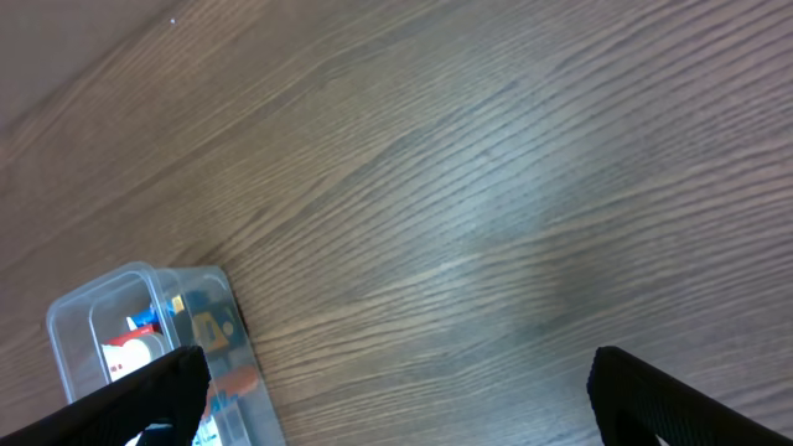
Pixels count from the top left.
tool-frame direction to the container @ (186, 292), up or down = Down.
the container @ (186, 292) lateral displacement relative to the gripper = 19 cm left.
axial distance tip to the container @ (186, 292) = 23 cm.
